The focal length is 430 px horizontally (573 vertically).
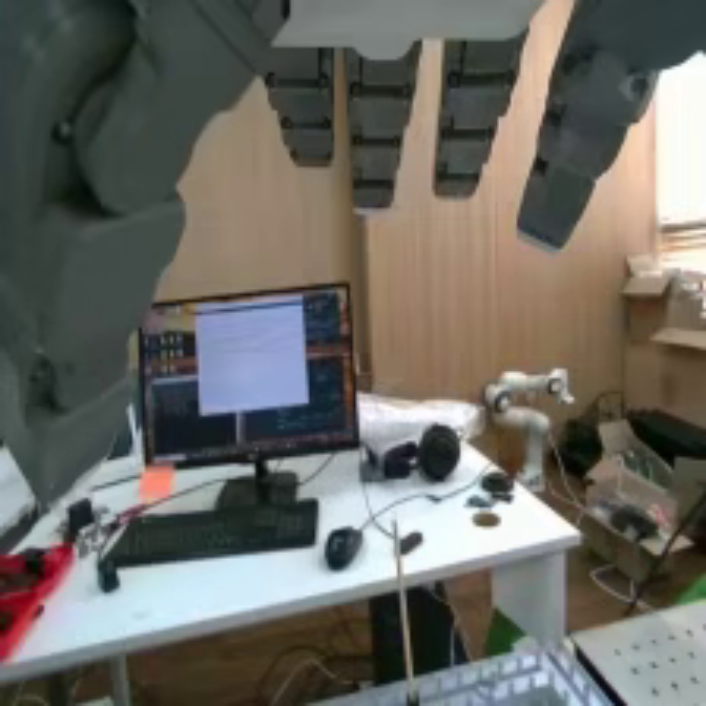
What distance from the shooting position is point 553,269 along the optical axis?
2937 mm

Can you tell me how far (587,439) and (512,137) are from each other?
1.61 meters

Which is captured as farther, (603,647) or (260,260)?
(260,260)

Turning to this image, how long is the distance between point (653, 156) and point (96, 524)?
3711mm

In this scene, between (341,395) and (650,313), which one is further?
(650,313)

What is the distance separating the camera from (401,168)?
260.6cm

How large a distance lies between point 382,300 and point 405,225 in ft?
1.22

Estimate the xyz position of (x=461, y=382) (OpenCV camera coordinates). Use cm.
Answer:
(67.3, 15.3, 279.3)

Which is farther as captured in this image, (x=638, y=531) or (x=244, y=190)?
(x=244, y=190)

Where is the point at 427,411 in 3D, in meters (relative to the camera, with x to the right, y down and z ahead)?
(0.200, 0.130, 1.248)

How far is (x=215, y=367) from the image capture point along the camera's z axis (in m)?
1.09

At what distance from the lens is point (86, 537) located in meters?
0.97

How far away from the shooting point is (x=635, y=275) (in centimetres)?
302.0

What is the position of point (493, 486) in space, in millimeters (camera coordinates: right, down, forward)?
(326, 245, 1035)

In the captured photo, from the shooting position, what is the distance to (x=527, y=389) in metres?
2.72

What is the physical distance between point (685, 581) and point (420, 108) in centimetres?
230.3

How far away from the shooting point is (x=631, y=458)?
240.8 cm

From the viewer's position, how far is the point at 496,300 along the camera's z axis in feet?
9.29

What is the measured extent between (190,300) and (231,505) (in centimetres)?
39.9

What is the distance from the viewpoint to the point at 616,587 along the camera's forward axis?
77.14 inches

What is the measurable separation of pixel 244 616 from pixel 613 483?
207.6cm

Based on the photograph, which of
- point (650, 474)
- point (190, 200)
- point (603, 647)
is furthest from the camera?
point (190, 200)

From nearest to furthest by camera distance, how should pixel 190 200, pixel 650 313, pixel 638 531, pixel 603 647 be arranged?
1. pixel 603 647
2. pixel 638 531
3. pixel 190 200
4. pixel 650 313
